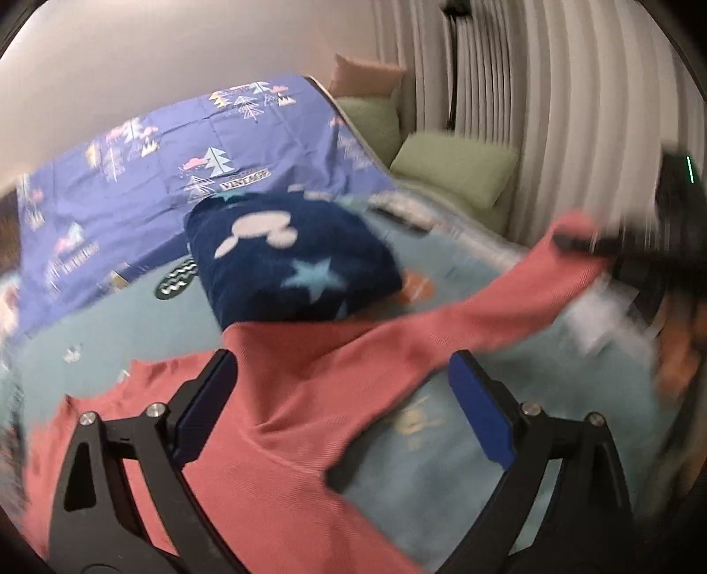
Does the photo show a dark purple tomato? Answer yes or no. no
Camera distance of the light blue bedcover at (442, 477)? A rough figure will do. 0.16 m
